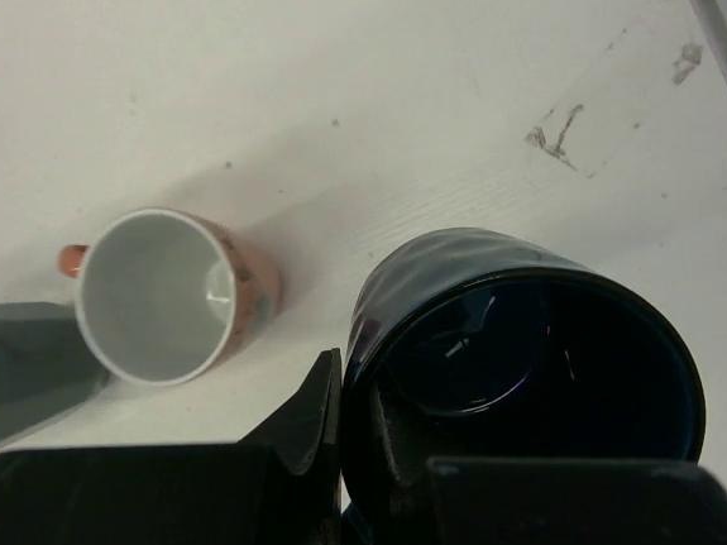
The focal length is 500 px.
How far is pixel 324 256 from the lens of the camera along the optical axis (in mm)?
306

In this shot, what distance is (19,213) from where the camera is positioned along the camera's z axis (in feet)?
1.115

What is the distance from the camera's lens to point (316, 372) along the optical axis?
124 mm

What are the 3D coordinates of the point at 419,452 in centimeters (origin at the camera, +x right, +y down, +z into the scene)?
(0.9, 2.8, 7.8)

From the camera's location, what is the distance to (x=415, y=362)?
19.0 cm

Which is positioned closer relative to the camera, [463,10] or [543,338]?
[543,338]

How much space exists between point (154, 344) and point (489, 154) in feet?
0.691

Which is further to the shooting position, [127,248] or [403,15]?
[403,15]

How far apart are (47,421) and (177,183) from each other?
6.31 inches

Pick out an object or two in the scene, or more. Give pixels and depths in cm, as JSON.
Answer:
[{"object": "navy mug", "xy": [525, 344], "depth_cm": 18.7}]

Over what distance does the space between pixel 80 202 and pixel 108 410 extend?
14.2cm

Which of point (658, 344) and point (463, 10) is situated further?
point (463, 10)

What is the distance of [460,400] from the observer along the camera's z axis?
19.2 cm

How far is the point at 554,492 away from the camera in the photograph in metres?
0.035

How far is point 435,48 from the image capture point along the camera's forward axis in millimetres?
292

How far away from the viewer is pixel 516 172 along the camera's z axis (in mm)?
287

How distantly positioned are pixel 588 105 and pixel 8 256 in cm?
38.8

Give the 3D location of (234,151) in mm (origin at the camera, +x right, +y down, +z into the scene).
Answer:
(-81, -76, 313)
